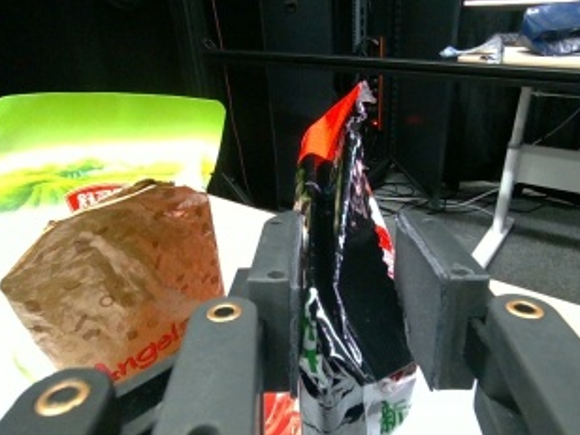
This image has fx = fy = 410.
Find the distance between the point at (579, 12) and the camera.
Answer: Around 996 millimeters
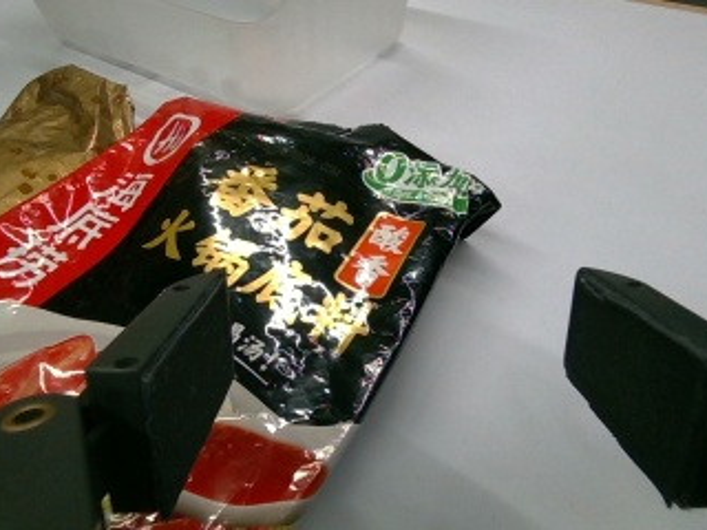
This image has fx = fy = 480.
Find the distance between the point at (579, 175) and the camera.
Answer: Around 214 millimeters
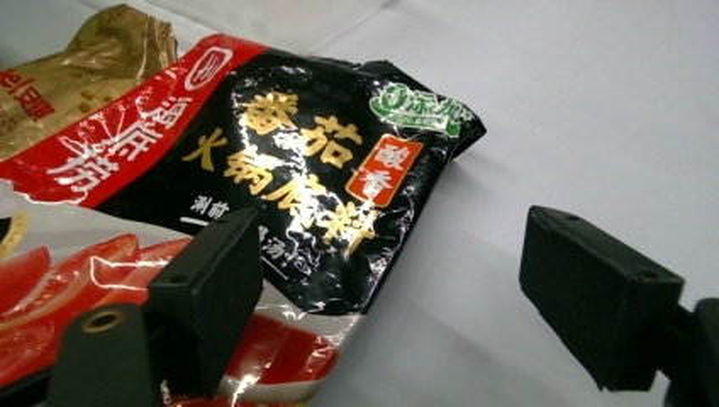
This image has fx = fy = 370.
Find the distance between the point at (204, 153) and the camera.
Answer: Around 131 millimeters
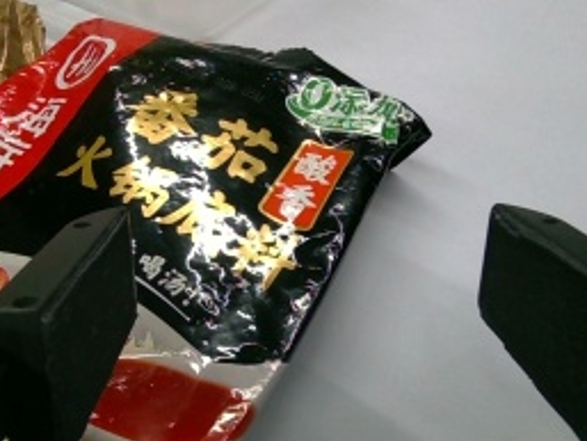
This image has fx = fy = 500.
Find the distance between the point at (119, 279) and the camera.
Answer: Around 85 millimeters
